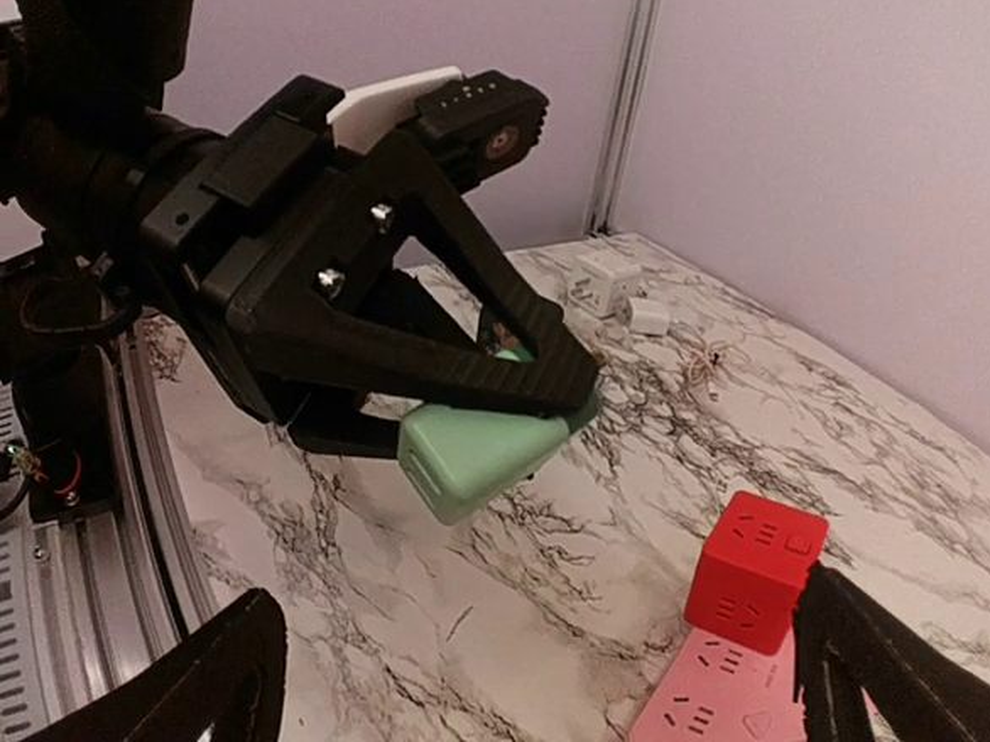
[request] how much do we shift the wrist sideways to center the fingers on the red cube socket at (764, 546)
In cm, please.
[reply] Right by 12 cm
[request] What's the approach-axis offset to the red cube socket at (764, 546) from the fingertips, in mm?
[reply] 132 mm
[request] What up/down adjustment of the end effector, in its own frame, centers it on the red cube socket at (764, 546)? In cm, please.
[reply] Down by 13 cm
